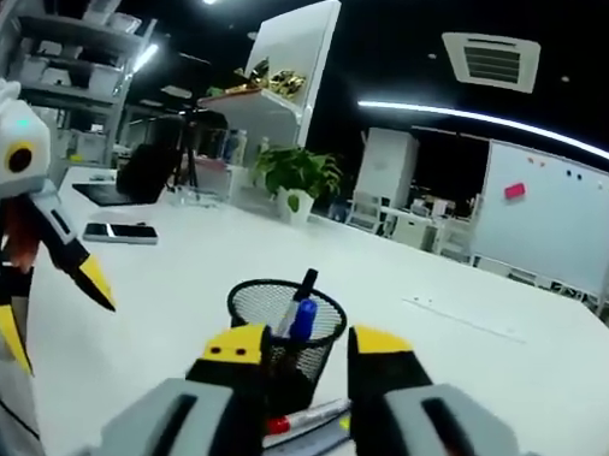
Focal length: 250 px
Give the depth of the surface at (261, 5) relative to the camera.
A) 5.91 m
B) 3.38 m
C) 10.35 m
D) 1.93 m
D)
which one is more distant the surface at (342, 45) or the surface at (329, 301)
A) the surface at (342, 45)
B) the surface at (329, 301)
A)
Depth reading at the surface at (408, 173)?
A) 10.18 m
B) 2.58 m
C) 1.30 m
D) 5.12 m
D)
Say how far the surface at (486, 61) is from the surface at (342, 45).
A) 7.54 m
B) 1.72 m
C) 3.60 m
B)
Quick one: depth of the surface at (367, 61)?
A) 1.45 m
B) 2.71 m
B)
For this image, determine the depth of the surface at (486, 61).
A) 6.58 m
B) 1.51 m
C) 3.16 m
B)
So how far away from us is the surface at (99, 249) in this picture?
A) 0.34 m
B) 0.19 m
A)
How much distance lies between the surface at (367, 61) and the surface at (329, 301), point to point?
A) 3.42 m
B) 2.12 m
A)
